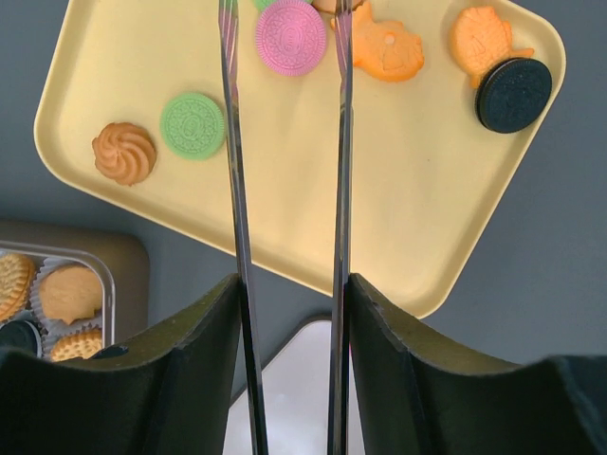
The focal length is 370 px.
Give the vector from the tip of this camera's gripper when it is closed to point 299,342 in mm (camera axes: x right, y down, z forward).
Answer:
(0, 66, 137)

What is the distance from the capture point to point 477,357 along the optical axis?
7.0 centimetres

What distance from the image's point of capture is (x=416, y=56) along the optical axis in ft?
0.757

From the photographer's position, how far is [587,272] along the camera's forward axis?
27.5 cm

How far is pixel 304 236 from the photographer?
0.270 metres

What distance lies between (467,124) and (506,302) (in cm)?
13.7

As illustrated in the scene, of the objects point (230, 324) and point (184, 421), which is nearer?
point (184, 421)

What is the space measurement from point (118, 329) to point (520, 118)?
292mm

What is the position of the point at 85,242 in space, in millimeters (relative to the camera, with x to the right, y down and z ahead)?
(-142, 8, 240)

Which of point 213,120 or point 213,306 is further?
point 213,120

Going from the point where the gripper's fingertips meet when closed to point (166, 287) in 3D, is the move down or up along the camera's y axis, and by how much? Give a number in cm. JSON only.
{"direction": "down", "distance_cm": 2.3}

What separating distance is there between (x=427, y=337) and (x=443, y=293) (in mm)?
198

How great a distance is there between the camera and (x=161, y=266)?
0.908ft

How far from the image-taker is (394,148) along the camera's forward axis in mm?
257

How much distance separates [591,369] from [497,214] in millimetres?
260

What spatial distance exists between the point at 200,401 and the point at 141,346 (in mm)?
19

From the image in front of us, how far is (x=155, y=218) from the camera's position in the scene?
0.257 meters

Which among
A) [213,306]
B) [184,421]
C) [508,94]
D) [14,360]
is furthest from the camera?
[508,94]

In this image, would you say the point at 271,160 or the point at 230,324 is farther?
the point at 271,160

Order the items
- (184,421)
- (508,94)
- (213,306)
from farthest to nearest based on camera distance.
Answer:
(508,94), (213,306), (184,421)

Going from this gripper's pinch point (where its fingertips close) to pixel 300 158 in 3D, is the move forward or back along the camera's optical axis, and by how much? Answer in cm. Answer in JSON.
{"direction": "forward", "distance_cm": 11.0}

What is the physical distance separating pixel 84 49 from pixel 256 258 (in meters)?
0.181

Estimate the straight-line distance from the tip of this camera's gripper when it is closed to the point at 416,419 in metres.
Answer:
0.090

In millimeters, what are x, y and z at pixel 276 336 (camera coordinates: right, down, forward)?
(-21, 82, 287)

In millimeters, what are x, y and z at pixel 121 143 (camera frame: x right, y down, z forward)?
(-120, -58, 245)

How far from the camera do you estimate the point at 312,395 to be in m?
0.296

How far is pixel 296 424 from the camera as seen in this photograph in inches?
11.88
